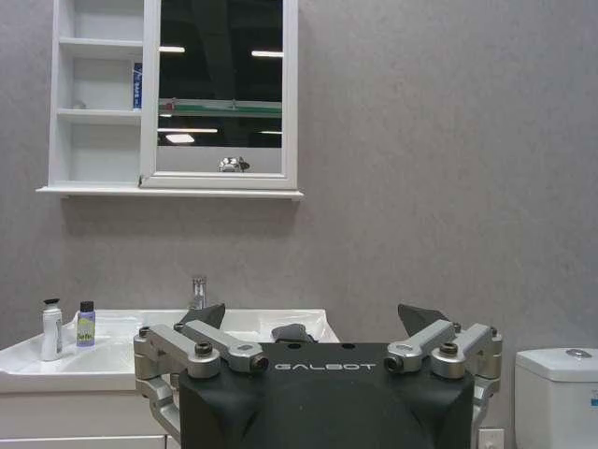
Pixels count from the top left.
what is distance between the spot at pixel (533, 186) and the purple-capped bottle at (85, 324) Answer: 148 centimeters
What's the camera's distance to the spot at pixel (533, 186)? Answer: 126 centimeters
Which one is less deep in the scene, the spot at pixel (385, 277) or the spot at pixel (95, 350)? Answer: the spot at pixel (95, 350)
